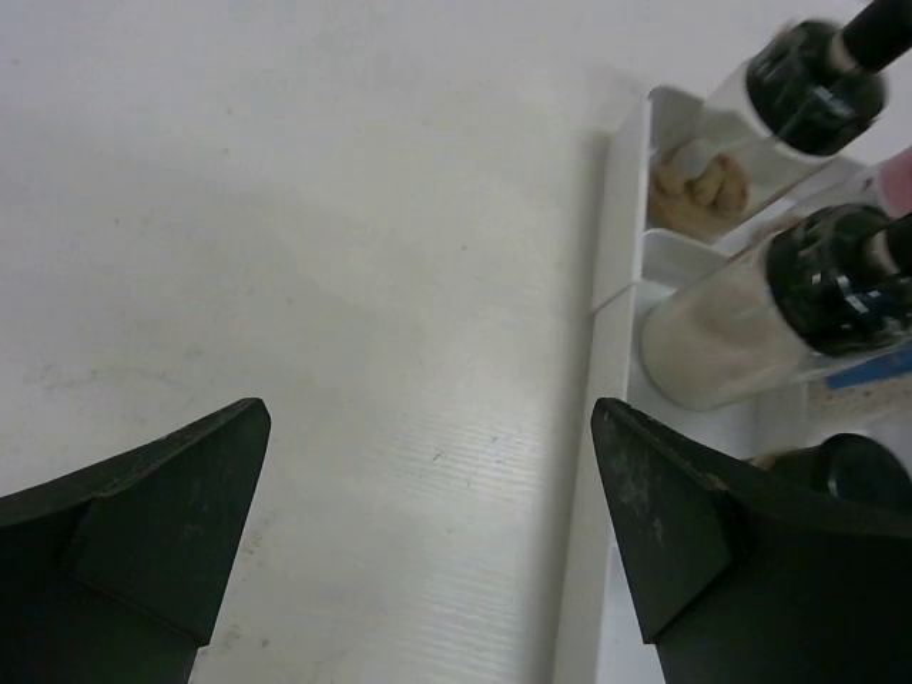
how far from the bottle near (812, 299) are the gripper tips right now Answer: 14.9 cm
